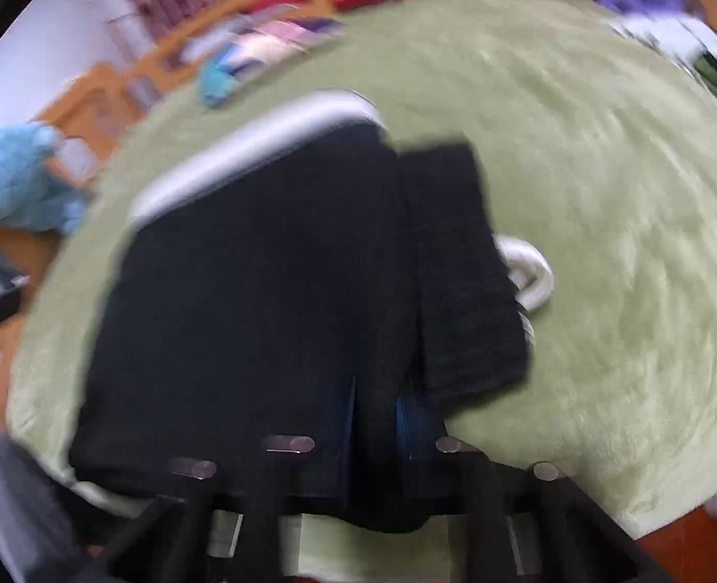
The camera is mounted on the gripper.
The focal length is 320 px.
For the point at (x=305, y=58) versus the point at (x=619, y=435), closer to the camera is the point at (x=619, y=435).
Looking through the camera, the point at (x=586, y=397) is about 0.131 m away.
The camera sees the point at (x=104, y=281) at a depth of 0.367 m.
distance from the point at (x=317, y=84) to the point at (x=334, y=538) is roughly 0.574 m
From where the picture was taken, the point at (x=317, y=84) is about 0.447 m away.
The nearer to the camera, of the point at (x=334, y=538) and the point at (x=142, y=167), is the point at (x=334, y=538).
